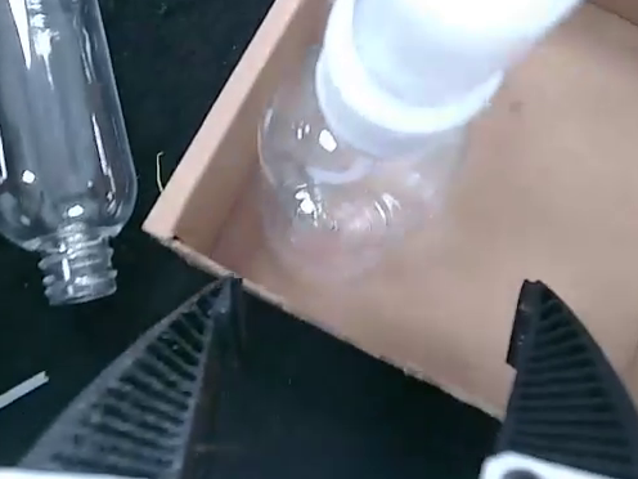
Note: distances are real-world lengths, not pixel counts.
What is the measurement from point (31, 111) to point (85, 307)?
0.063 metres

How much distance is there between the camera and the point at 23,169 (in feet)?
0.525

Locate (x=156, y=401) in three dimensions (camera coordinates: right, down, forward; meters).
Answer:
(-0.026, 0.026, 0.095)

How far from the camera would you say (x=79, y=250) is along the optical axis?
0.160 m

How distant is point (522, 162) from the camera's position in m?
0.197

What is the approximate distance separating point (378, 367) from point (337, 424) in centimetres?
2.2

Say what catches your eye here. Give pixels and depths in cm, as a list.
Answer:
- cardboard box (592, 150): 19.9 cm

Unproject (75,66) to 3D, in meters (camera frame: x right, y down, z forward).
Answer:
(-0.069, -0.049, 0.164)

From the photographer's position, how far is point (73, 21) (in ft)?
0.547

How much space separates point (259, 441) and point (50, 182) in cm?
9.8

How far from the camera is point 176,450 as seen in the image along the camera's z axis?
88 millimetres

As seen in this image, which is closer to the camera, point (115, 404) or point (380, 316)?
point (115, 404)

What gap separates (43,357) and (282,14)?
126 mm

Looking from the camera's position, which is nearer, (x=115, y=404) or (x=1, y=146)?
(x=115, y=404)

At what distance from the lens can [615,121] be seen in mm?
201

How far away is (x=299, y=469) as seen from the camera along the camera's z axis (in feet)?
0.596

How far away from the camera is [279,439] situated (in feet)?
0.599

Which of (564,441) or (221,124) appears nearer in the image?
(564,441)
